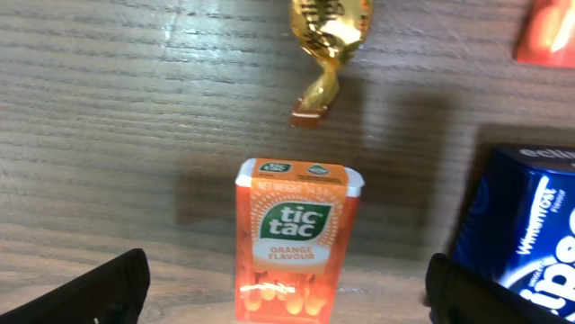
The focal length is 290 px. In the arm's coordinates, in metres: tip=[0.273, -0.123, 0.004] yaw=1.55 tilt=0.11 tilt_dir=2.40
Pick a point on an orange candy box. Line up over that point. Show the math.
Orange candy box: at (297, 239)
Going straight down, the gripper lands at: (281, 270)
Offset right in the image ≈ 0.006 m
Offset up in the image ≈ 0.014 m
Image right, in the arm's axes = (cos(yaw), sin(yaw)) = (cos(1.55), sin(1.55)) = (0.021, 1.000)
Image up, in the arm's axes = (-sin(yaw), cos(yaw)) = (-1.000, 0.021)
Move = offset right × image right + offset up × image up = 0.006 × (0.021, 1.000) + 0.014 × (-1.000, 0.021) = (-0.014, 0.006) m
Target = tip + move = (0.273, -0.123) + (-0.014, 0.006) = (0.259, -0.117) m
Length of the move = √((-0.014)² + 0.006²) = 0.015 m
Lined up before moving (within 0.02 m)? 0.015 < 0.02, so yes
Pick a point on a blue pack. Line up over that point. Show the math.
Blue pack: at (526, 225)
Going straight down, the gripper lands at: (281, 270)
Offset right in the image ≈ 0.070 m
Offset up in the image ≈ 0.021 m
Image right, in the arm's axes = (cos(yaw), sin(yaw)) = (cos(1.55), sin(1.55)) = (0.021, 1.000)
Image up, in the arm's axes = (-sin(yaw), cos(yaw)) = (-1.000, 0.021)
Move = offset right × image right + offset up × image up = 0.070 × (0.021, 1.000) + 0.021 × (-1.000, 0.021) = (-0.020, 0.070) m
Target = tip + move = (0.273, -0.123) + (-0.020, 0.070) = (0.253, -0.053) m
Length of the move = √((-0.020)² + 0.070²) = 0.073 m
Lined up before moving (within 0.02 m)? 0.073 ≥ 0.02, so no
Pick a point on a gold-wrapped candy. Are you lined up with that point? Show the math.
Gold-wrapped candy: at (328, 27)
Going straight down, the gripper lands at: (281, 270)
Offset right in the image ≈ 0.012 m
Offset up in the image ≈ 0.073 m
Image right, in the arm's axes = (cos(yaw), sin(yaw)) = (cos(1.55), sin(1.55)) = (0.021, 1.000)
Image up, in the arm's axes = (-sin(yaw), cos(yaw)) = (-1.000, 0.021)
Move = offset right × image right + offset up × image up = 0.012 × (0.021, 1.000) + 0.073 × (-1.000, 0.021) = (-0.073, 0.014) m
Target = tip + move = (0.273, -0.123) + (-0.073, 0.014) = (0.200, -0.109) m
Length of the move = √((-0.073)² + 0.014²) = 0.074 m
Lined up (within 0.02 m)? 0.074 ≥ 0.02, so no
